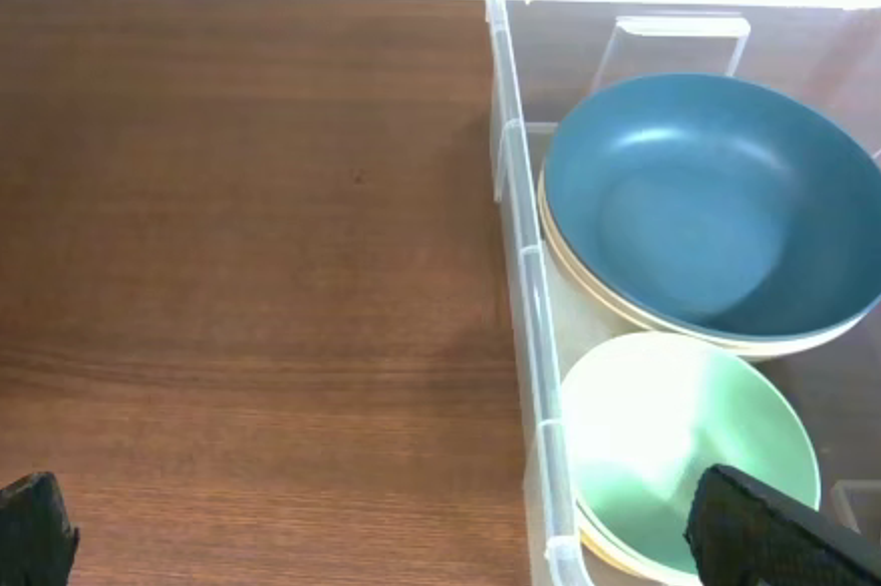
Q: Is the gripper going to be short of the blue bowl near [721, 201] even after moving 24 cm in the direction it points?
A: yes
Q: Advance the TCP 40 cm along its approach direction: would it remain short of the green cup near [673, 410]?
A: no
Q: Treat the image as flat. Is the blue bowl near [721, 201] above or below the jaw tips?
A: above
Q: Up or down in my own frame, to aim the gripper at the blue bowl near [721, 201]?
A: down
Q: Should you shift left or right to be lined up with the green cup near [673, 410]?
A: right
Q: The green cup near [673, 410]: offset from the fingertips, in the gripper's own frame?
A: 15.9 cm right, 15.5 cm down and 22.1 cm forward
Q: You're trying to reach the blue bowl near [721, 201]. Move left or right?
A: right
